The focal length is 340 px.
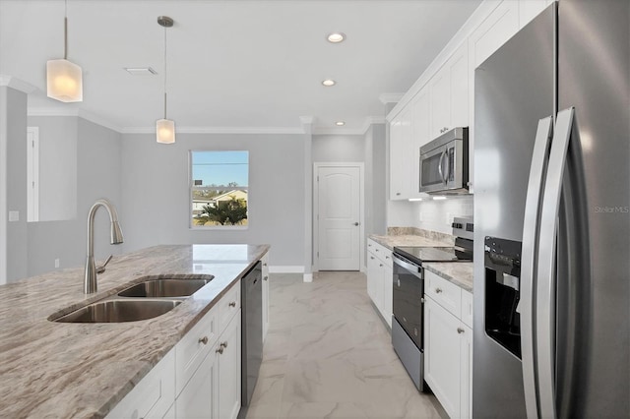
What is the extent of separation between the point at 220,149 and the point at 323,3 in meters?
4.34

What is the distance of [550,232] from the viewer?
80 centimetres

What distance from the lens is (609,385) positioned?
704 millimetres

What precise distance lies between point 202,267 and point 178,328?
105 cm

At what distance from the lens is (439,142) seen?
8.56 feet

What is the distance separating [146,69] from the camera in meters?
3.58

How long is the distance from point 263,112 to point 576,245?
503cm

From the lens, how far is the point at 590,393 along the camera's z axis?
0.74m

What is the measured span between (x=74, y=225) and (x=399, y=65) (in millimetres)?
5292

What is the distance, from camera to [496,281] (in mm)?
1172

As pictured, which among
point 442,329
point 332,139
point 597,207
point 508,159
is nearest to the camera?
point 597,207

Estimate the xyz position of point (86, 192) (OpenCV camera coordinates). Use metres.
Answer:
(-3.74, -0.28, 5.50)

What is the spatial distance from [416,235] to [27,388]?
3946 mm

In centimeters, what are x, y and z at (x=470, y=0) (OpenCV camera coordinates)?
(110, -148, 238)

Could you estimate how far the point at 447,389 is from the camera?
6.04ft

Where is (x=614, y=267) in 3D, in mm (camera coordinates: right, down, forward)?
(625, 120, 702)

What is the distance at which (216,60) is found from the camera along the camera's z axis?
3.41m

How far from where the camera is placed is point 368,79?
3.89 m

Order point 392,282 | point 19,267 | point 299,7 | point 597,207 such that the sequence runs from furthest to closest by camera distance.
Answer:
1. point 19,267
2. point 392,282
3. point 299,7
4. point 597,207

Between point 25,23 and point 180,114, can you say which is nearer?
point 25,23

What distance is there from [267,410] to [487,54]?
2597 mm

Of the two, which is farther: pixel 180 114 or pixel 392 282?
pixel 180 114

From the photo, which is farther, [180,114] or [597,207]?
[180,114]
